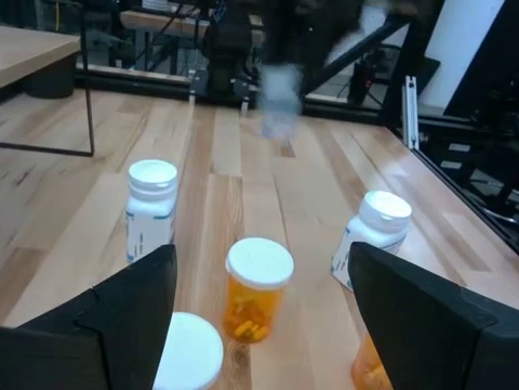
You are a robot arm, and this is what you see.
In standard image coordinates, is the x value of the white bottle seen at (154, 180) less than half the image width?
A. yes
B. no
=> A
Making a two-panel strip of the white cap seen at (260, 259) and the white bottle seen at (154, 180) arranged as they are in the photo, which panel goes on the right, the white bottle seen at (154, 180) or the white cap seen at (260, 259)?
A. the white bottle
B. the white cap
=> B
